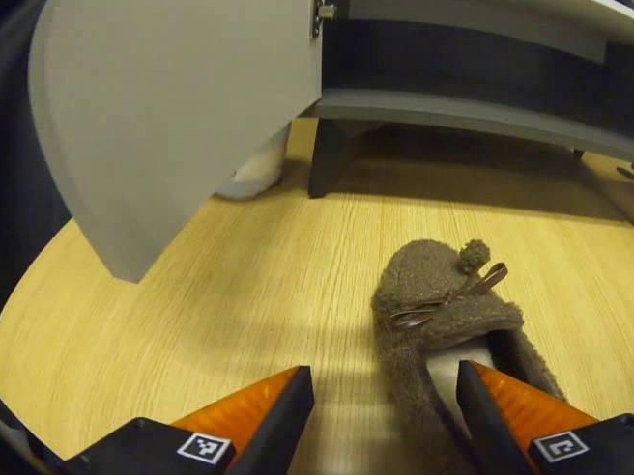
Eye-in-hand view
I'd like the distance from the camera to the surface at 499,427.
(A) 7.5 centimetres (B) 13.0 centimetres
A
Can you tell how far the surface at 548,273 is from the camera?
(A) 23.6 centimetres (B) 14.7 centimetres
A
The surface at 393,186 and the surface at 333,24: which is further from the camera?
(A) the surface at 333,24 (B) the surface at 393,186
B
Find the depth of the surface at 523,262.
(A) 25.3 centimetres (B) 49.5 centimetres (C) 190.0 centimetres (D) 97.0 centimetres
A
how far away is the surface at 298,216 from the camera in this shot
(A) 34.5 centimetres (B) 6.0 centimetres (C) 10.7 centimetres (D) 19.2 centimetres
A
Tell me how far it is between the surface at 523,262 and the surface at 333,24.
(A) 35.1 centimetres (B) 16.3 centimetres
A
The surface at 548,273 from the surface at 393,186, distance?
(A) 22.0 centimetres (B) 11.2 centimetres
A
Find the distance between the surface at 185,250 and the camera.
(A) 61.0 centimetres (B) 31.8 centimetres
B
